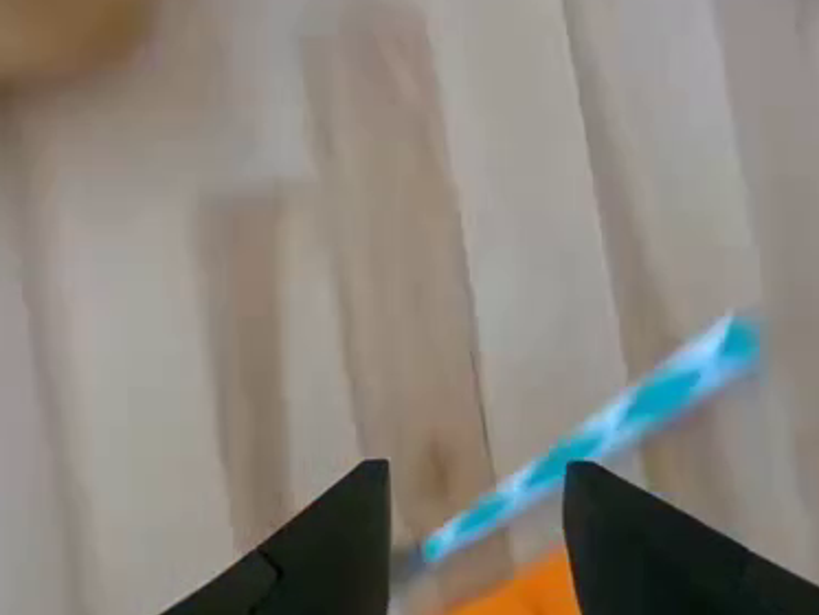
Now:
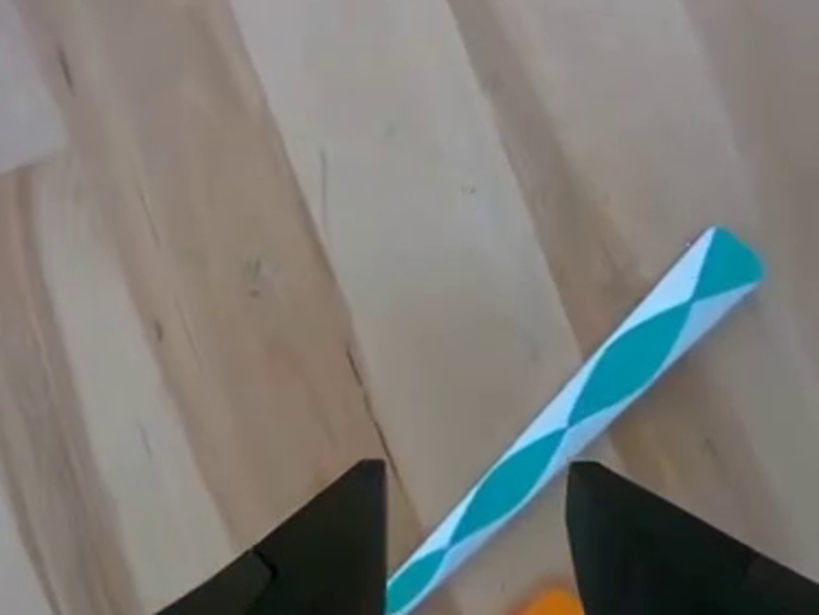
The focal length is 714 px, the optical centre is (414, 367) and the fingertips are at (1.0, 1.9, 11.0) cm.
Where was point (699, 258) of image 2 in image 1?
[719, 333]
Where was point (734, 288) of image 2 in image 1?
[738, 355]
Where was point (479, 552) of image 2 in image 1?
[533, 504]
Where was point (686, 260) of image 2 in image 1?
[709, 332]
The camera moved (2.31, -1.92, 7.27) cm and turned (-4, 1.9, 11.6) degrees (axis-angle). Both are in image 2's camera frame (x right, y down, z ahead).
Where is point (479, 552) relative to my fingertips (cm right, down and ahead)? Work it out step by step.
Match in image 1: (533, 504)
Lens distortion: small
With the camera's turn undone = (533, 504) rotated by (4, -1.9, -11.6) degrees = (528, 429)
Parallax in y = 429 - 552 = -123 px
Pixels from centre = 429 - 367 = 62 px
Depth = (focal length * move down - pixels from centre * move ahead) / parallax = (714 * (-1.92) - 62 * 7.27) / (-123) = (-1370.88 - 450.74) / (-123) = -1821.62 / (-123) = 14.8 cm
Right of the camera = (x - centre x) * depth / focal length = (479 - 414) * 14.8 / 714 = 1.3 cm
Down from the camera = (y - centre y) * depth / focal length = (552 - 367) * 14.8 / 714 = 3.8 cm
From the fingertips = (right, down, depth) - fingertips = (1.3, 3.8, 14.8) - (1.0, 1.9, 11.0) = (0.3, 1.9, 3.8) cm
Between the fingers? no
